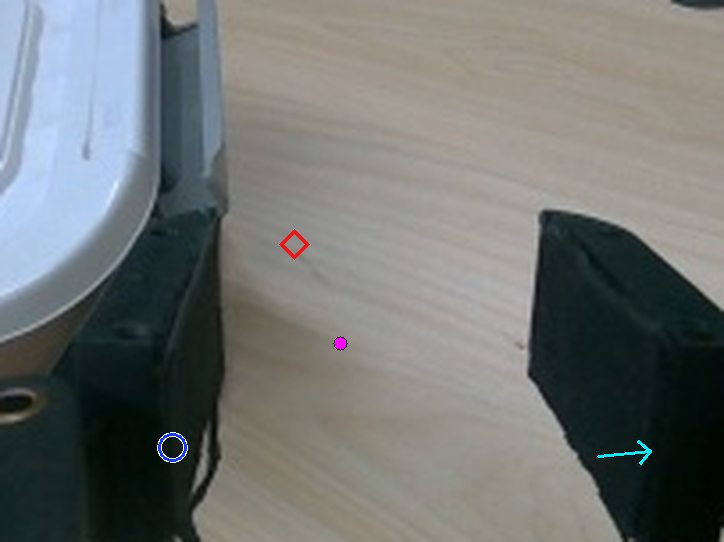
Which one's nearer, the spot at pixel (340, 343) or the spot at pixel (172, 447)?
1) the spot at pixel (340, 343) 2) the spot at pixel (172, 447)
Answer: 2) the spot at pixel (172, 447)
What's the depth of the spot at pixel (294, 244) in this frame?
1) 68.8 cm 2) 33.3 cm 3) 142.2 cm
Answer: 2) 33.3 cm
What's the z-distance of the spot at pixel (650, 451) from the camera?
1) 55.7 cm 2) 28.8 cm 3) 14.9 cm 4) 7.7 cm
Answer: 4) 7.7 cm
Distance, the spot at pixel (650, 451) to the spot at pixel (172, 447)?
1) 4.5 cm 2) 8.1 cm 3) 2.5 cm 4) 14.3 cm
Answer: 1) 4.5 cm
